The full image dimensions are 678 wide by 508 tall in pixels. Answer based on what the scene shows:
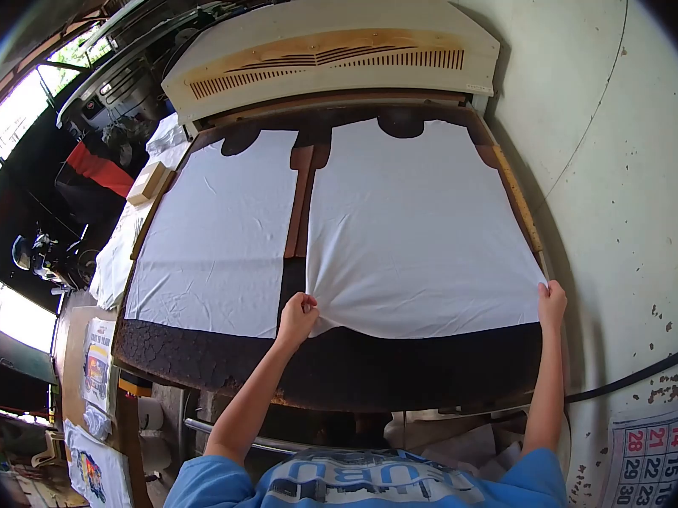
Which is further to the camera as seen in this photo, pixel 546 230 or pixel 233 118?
pixel 233 118

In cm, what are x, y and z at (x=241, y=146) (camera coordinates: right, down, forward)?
(-36.7, -40.9, 87.7)

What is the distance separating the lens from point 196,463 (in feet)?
0.688

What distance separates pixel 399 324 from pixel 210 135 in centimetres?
107.4

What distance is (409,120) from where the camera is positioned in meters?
0.835

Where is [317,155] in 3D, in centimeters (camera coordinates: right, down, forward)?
(-6.7, -31.0, 77.8)

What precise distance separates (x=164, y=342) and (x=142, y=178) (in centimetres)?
127.6

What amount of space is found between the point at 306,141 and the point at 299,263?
465mm

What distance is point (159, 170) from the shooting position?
130.3 cm

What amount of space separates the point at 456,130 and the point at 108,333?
161.5 cm

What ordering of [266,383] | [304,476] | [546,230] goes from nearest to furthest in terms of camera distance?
1. [304,476]
2. [266,383]
3. [546,230]

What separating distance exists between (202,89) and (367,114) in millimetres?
731

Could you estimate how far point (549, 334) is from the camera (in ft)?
1.144

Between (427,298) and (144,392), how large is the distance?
0.891 meters

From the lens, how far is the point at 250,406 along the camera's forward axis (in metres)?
0.328

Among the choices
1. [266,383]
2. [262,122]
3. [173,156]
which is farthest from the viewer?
[173,156]

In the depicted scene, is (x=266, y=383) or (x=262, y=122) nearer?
(x=266, y=383)

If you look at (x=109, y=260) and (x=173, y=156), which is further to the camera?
(x=173, y=156)

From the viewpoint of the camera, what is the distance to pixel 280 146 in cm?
83.1

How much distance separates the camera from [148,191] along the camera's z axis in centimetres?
124.8

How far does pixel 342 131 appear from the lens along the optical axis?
32.57 inches

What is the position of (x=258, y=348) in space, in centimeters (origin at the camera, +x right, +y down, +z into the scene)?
(-17.8, 20.5, 52.7)

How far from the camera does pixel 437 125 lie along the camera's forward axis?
2.646ft
